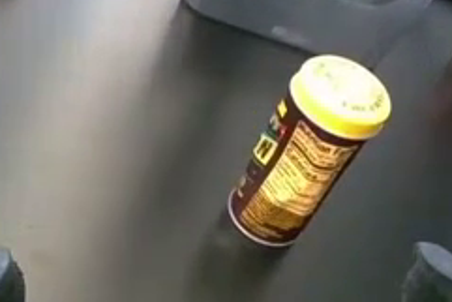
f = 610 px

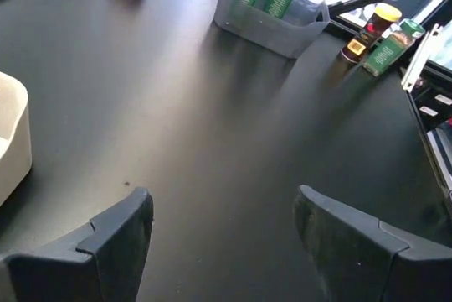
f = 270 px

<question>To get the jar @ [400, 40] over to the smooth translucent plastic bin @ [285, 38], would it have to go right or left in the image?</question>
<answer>left</answer>
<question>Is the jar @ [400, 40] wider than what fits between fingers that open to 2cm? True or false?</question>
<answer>true</answer>
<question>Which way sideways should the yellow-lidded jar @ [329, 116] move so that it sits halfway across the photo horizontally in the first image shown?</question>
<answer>left</answer>
